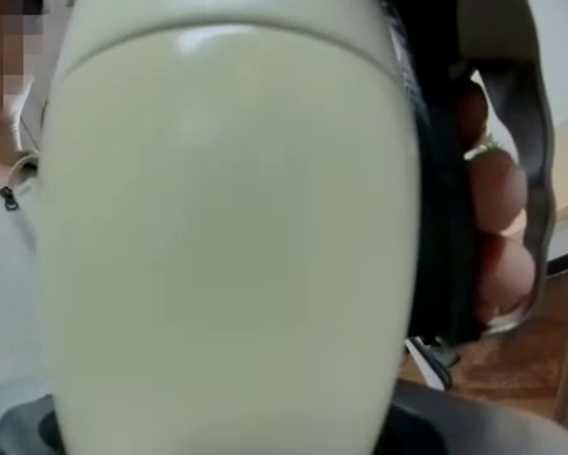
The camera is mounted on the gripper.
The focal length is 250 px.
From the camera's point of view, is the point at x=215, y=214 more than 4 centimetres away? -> yes
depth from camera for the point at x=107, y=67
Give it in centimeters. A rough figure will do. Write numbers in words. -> five centimetres
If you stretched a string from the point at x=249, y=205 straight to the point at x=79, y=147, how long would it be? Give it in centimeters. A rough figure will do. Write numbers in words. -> five centimetres
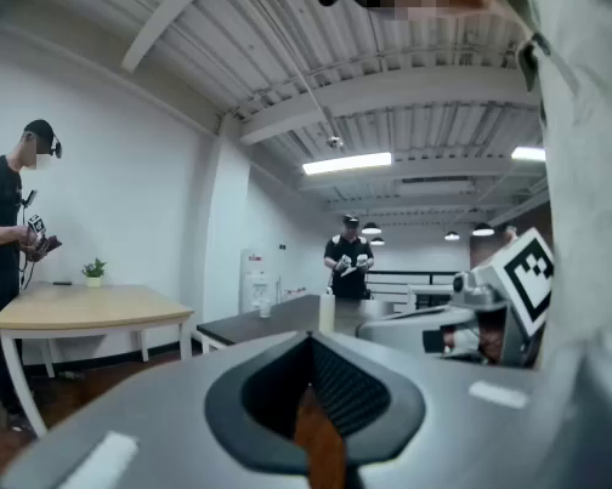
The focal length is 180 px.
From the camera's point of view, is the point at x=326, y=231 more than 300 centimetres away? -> yes
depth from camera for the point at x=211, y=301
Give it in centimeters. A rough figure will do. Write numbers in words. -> one hundred seventy-five centimetres
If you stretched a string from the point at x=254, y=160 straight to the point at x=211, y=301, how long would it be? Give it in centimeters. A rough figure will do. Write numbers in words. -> two hundred two centimetres
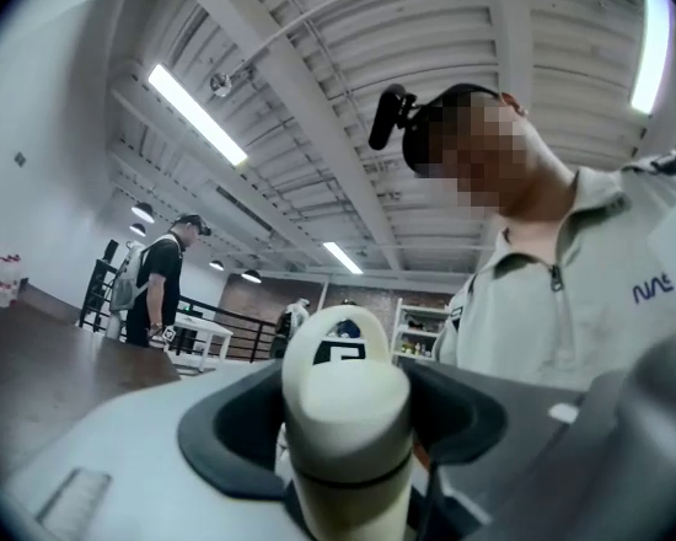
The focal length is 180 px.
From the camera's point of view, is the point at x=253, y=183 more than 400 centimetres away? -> no
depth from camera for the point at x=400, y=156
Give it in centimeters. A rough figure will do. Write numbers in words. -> one hundred sixty-five centimetres
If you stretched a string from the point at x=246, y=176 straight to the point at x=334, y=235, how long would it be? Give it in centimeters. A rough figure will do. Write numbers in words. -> one hundred eighty-four centimetres
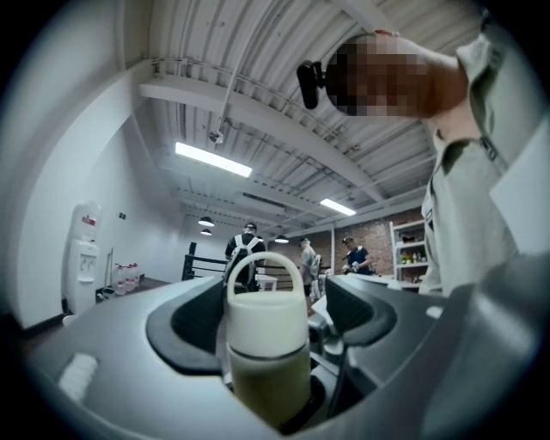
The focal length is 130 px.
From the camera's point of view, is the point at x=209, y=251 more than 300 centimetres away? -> yes
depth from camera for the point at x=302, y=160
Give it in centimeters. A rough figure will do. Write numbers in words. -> two hundred nineteen centimetres
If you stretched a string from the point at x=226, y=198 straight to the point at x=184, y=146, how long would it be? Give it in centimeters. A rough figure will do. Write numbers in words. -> two hundred sixty-seven centimetres
